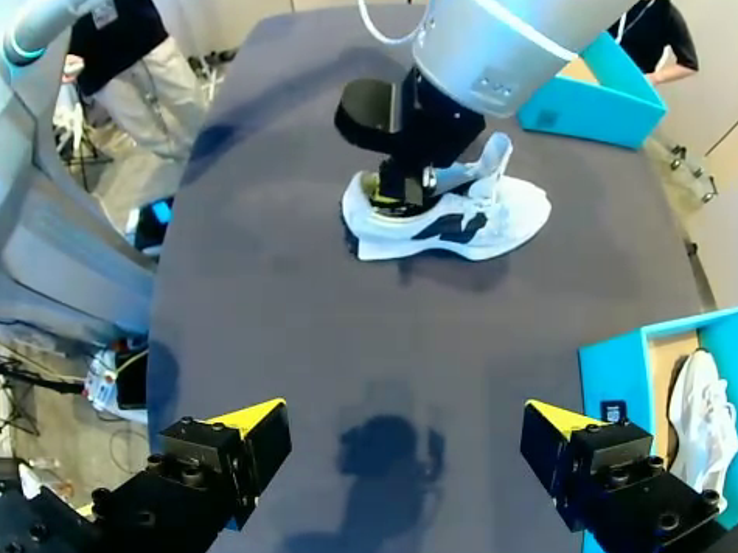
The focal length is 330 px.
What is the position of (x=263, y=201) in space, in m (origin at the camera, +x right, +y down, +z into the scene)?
(-0.170, -0.120, 0.496)

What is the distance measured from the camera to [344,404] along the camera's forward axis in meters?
0.39

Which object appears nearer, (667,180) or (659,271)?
(659,271)

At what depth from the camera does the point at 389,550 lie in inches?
12.31

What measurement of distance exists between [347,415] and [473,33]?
404 mm

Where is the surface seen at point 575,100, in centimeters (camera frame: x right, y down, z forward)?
(34.7, -31.4, 42.4)

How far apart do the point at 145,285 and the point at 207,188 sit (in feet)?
1.48

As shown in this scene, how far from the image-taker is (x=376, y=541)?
31.9cm

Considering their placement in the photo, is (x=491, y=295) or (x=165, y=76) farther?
(x=165, y=76)

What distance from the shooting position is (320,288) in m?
0.44

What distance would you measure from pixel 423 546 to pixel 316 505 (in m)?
0.15

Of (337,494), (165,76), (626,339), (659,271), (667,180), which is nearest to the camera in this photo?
(626,339)

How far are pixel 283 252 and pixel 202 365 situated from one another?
203mm

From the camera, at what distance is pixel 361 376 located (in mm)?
397

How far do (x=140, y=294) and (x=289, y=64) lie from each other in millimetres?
696

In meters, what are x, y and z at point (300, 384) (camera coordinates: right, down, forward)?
(-0.090, 0.137, 0.398)

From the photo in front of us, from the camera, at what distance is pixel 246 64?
652 millimetres

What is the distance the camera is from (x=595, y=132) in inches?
19.27

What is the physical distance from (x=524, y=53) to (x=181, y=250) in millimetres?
528

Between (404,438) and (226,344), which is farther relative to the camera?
(226,344)

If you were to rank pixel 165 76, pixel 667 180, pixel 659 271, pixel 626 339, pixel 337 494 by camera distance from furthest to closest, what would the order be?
pixel 667 180, pixel 165 76, pixel 659 271, pixel 337 494, pixel 626 339

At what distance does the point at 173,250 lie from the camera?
1.572 feet

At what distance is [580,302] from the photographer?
40.7cm
